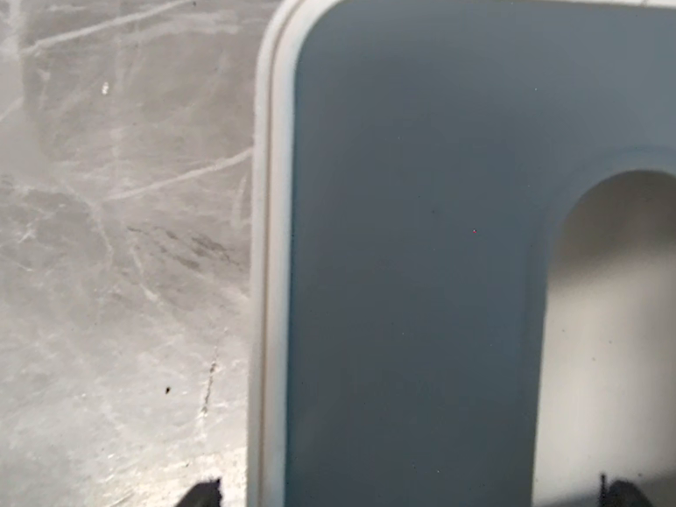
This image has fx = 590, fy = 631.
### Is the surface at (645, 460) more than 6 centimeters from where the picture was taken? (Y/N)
Y

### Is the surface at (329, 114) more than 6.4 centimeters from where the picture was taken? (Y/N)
Y

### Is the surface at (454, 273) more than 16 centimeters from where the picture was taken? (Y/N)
N

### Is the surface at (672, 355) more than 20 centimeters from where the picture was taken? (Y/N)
N

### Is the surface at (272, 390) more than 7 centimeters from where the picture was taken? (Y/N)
Y

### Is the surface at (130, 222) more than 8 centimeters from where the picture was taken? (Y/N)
Y

